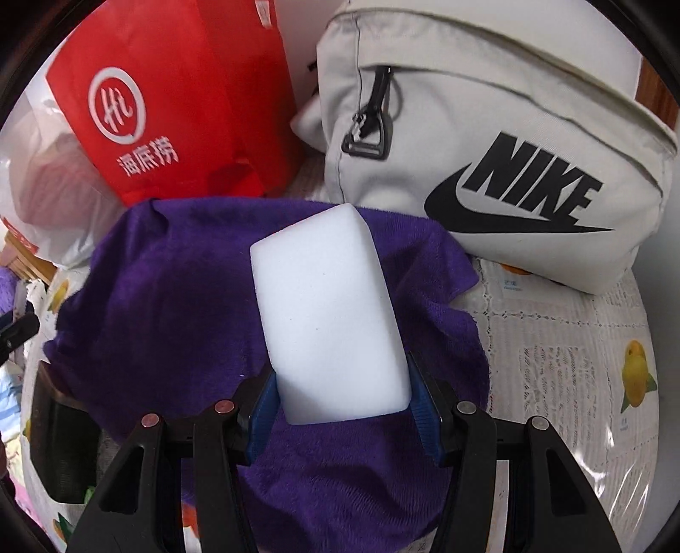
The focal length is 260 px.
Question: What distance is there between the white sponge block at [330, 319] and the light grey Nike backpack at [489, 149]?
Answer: 126 mm.

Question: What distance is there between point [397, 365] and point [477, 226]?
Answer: 110 mm.

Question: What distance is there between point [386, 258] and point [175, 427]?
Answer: 143 mm.

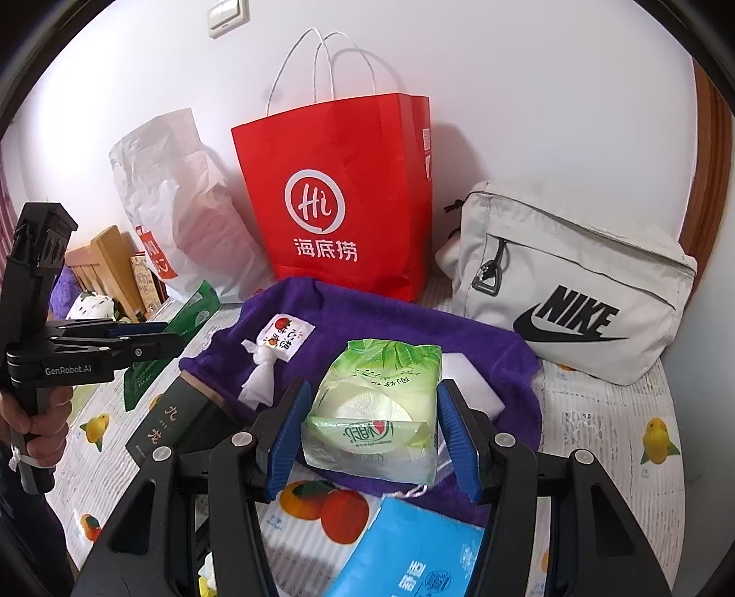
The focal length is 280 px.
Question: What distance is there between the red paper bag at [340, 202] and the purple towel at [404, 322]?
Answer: 162 mm.

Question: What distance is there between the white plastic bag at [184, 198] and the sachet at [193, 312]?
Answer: 223 mm.

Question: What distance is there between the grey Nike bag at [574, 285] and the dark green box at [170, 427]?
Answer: 427 mm.

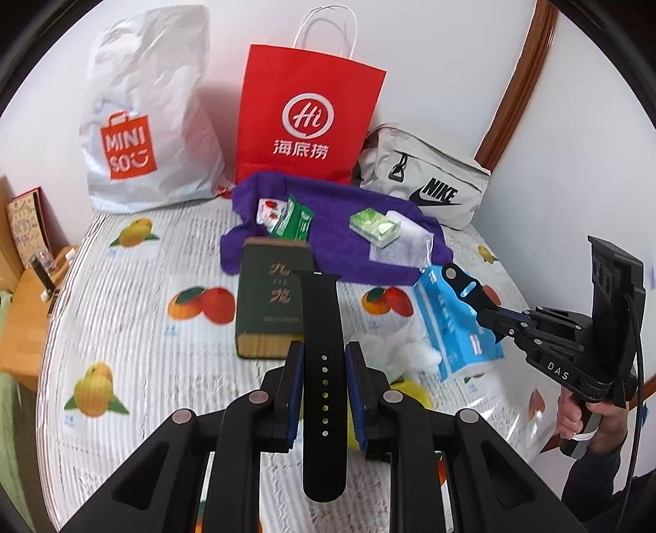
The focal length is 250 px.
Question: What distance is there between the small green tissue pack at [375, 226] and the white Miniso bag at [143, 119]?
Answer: 379 mm.

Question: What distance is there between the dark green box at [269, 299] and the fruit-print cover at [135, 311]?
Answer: 173 mm.

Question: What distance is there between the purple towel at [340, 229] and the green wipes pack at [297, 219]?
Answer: 79 mm.

